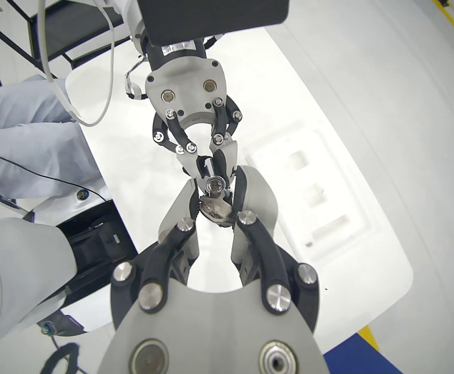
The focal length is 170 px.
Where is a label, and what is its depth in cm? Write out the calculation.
Position in the image: (167, 50)
Edges: (162, 51), (195, 44)
Size in pixels = √((195 − 162)² + (51 − 44)²) = 34 px
Actual size ≈ 3.0 cm
Distance = focal length × actual size / size in pixels = 170 × 3.0 / 34 = 15.0 cm
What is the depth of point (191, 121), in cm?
16.8
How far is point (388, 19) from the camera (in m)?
1.233
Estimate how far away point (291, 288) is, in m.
0.066
